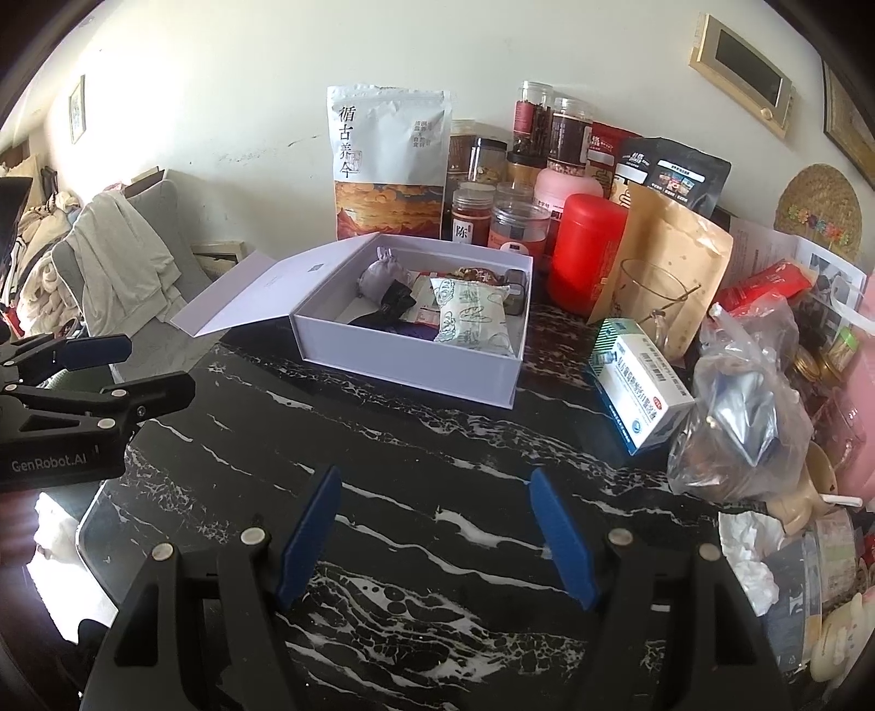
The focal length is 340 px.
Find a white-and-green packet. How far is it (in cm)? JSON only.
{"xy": [471, 318], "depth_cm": 31.7}
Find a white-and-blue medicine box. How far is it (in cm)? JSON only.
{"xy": [640, 383], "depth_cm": 26.3}
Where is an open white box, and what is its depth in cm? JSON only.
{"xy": [405, 367], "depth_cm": 31.6}
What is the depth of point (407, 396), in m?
0.32
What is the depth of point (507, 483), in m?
0.26
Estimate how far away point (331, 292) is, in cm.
37.5
